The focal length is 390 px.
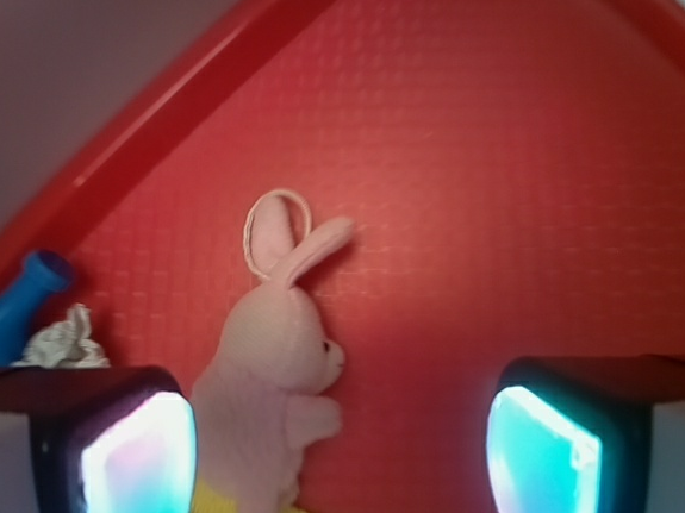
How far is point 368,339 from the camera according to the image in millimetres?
149

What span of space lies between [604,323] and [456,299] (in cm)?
5.6

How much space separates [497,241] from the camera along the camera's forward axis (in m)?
0.15

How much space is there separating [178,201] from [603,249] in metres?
0.17

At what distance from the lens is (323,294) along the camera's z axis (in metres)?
0.15

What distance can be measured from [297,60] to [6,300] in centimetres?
15.0

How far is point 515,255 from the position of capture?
0.494 ft

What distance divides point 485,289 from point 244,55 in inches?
5.34

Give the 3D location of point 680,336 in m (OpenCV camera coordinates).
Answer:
(0.131, 0.031, 0.144)

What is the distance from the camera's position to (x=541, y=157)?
15.4cm

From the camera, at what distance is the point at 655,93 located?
15.4 cm

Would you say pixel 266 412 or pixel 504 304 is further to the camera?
pixel 504 304

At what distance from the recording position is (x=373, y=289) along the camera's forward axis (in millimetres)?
151

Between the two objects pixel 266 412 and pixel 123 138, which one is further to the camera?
pixel 123 138

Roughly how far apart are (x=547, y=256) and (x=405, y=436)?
3.39 inches

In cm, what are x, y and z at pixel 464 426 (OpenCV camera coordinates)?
(4.5, 6.3, 14.4)

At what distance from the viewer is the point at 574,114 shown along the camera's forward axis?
155mm

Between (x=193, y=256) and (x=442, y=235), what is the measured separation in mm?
99

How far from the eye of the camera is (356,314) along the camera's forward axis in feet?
0.49

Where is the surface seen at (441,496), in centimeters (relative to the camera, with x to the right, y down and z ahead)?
(3.6, 8.8, 14.1)

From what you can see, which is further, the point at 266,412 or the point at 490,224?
the point at 490,224
